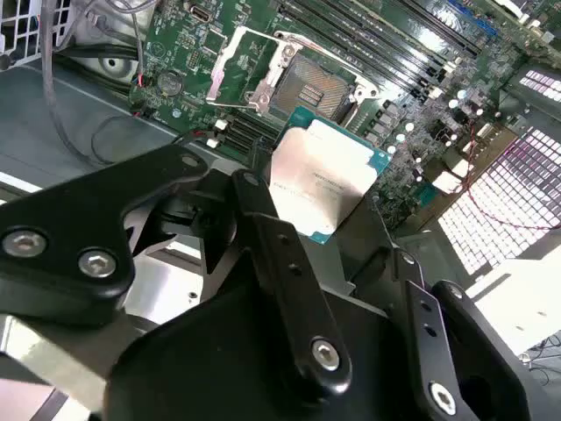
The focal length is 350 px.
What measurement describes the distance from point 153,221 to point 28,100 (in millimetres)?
234

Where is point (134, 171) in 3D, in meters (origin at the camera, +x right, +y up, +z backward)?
(-0.038, 0.010, -0.090)

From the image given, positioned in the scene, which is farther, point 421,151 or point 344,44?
point 421,151

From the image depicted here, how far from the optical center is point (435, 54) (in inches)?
11.14

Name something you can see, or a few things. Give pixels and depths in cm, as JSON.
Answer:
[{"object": "thin silver cpu cover", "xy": [220, 64], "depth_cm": 24.2}]

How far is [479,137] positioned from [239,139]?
0.720ft

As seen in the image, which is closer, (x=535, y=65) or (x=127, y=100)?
(x=535, y=65)

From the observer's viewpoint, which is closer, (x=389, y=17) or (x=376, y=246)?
(x=376, y=246)

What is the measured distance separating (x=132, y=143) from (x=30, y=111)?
7.2 cm

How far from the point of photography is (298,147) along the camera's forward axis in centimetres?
14.0

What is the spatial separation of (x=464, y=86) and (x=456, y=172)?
0.247 feet

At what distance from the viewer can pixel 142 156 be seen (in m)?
0.097

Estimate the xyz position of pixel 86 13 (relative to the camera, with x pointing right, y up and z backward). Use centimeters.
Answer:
(-16.1, 16.2, -28.5)

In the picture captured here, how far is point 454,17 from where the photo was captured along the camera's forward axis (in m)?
0.268

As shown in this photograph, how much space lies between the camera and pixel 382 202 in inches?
14.63

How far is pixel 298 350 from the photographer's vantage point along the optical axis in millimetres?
61

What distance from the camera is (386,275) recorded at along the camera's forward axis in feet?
0.377

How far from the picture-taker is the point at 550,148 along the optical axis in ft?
0.849
